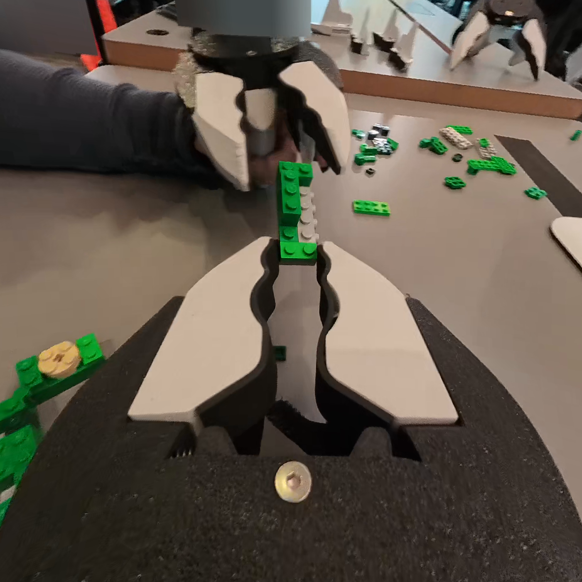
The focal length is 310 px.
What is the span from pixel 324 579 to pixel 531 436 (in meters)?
0.047

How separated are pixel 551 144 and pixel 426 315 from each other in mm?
495

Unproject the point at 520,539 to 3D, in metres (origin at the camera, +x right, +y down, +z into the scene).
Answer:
(0.033, 0.035, 0.046)

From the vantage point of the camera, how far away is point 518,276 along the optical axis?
0.237 metres

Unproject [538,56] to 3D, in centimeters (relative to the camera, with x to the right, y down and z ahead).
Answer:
(40.8, -38.7, 47.3)

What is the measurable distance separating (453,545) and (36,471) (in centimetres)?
6.8

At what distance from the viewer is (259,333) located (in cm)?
8.2

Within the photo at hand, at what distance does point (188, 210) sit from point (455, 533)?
0.836 ft

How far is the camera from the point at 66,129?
245 millimetres

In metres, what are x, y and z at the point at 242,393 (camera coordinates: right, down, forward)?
(-0.010, 0.022, 0.069)

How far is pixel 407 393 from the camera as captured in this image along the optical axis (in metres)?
0.069

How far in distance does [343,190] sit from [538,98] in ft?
1.379

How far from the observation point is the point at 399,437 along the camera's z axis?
0.064 metres

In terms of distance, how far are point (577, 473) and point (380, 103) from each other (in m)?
0.467

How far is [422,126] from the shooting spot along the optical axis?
0.403m

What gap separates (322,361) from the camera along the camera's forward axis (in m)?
0.076

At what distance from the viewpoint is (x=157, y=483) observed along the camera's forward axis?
0.052 metres

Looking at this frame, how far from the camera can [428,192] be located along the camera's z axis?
302 millimetres
